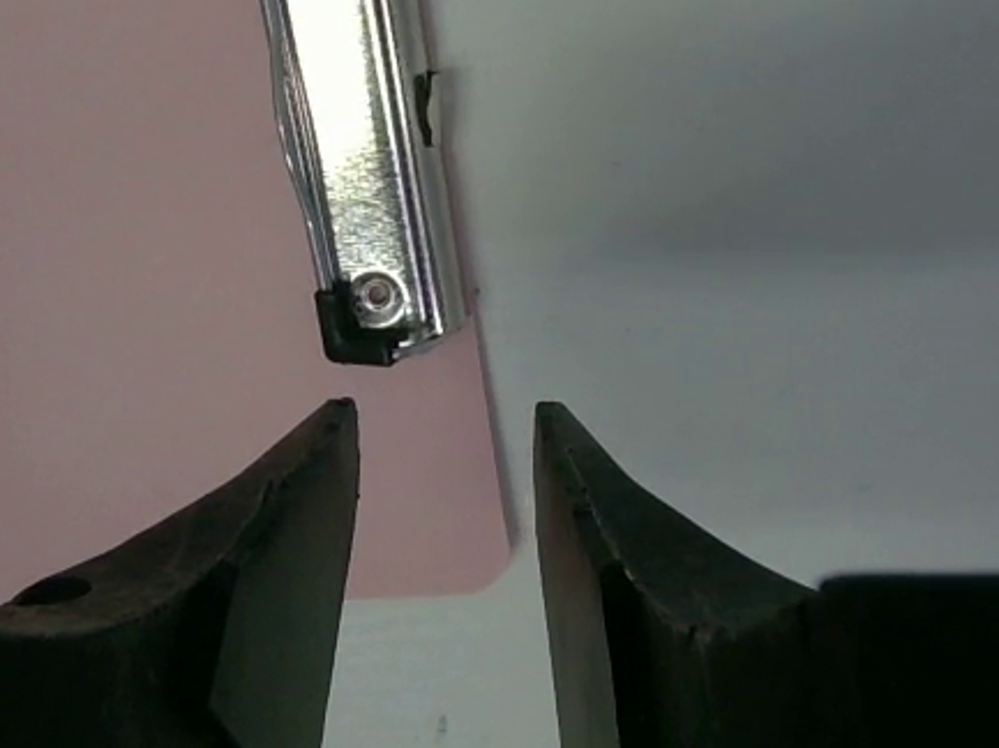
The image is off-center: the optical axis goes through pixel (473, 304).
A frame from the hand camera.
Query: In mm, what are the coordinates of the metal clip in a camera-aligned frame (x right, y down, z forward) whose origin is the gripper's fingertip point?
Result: -17, -56, 18
